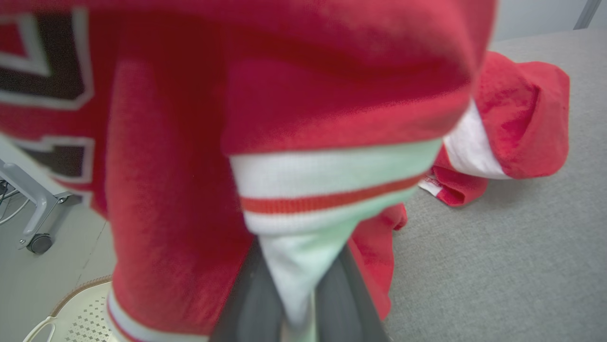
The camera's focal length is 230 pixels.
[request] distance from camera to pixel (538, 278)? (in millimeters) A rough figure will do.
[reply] 158
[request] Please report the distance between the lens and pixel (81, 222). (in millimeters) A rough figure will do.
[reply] 770
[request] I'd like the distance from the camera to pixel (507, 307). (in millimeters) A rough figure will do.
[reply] 153
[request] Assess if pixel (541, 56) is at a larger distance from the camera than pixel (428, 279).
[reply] yes
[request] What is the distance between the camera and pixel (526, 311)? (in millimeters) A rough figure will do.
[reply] 149
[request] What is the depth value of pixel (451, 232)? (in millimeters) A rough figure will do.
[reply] 192
